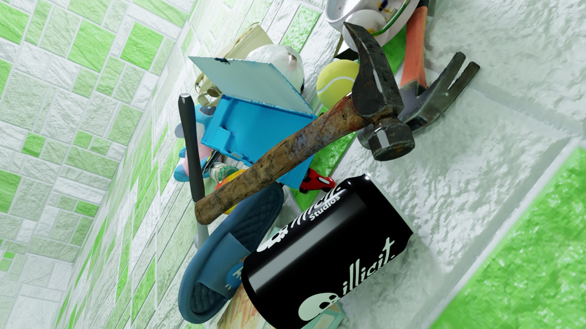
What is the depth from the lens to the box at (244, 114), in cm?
55.8
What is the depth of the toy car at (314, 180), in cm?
53.9
